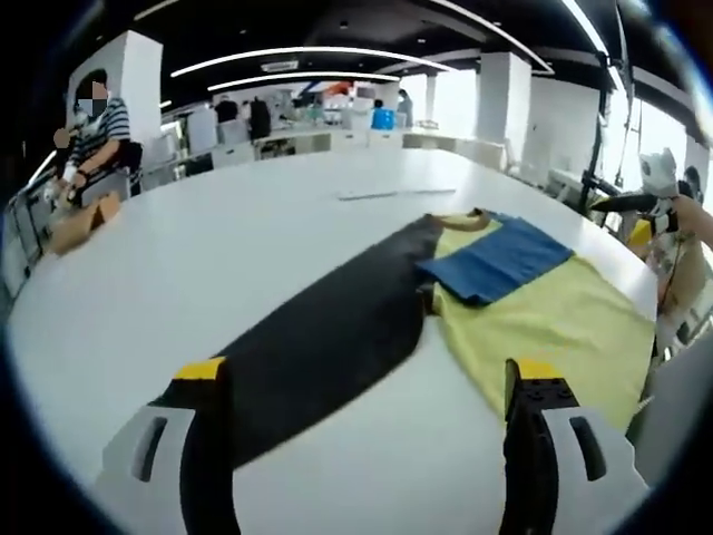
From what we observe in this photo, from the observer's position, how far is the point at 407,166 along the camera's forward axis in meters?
0.728

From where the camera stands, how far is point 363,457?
0.399 ft

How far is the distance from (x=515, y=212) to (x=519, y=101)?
415.9 cm

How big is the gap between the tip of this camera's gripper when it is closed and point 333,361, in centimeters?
6.6

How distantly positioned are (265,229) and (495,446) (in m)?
0.405

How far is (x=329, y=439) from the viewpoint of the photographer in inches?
5.17

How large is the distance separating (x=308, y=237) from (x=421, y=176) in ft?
1.432

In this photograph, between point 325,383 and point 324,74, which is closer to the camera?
point 325,383

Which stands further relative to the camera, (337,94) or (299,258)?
(337,94)

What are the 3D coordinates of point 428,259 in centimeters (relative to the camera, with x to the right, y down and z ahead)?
(7.6, -0.6, 28.7)

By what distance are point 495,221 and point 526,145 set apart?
460.7cm

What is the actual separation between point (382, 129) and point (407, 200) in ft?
7.272

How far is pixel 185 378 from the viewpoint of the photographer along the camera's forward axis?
7.3cm

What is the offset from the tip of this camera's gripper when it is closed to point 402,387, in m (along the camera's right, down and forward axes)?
(0.031, 0.046, 0.041)

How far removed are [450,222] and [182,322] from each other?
41.5 cm

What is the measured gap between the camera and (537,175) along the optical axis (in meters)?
2.686

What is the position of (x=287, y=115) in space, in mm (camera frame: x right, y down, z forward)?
(-2051, -3862, 5048)

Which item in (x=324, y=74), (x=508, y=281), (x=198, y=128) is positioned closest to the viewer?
(x=508, y=281)

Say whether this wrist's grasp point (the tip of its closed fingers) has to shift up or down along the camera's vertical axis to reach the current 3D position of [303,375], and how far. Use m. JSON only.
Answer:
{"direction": "down", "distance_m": 0.036}

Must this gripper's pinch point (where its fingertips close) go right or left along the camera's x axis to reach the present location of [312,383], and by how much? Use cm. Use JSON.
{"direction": "left", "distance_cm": 3.9}

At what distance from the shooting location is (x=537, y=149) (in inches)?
125.65

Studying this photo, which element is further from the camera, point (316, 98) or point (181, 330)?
point (316, 98)

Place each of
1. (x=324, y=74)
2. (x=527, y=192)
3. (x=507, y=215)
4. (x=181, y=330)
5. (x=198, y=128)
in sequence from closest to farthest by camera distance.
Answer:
1. (x=181, y=330)
2. (x=507, y=215)
3. (x=527, y=192)
4. (x=198, y=128)
5. (x=324, y=74)

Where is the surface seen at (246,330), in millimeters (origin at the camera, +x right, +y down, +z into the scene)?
(-114, 64, 199)

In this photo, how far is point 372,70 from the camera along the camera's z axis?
4.985m

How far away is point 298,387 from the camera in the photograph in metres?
0.156

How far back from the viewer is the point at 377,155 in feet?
2.828
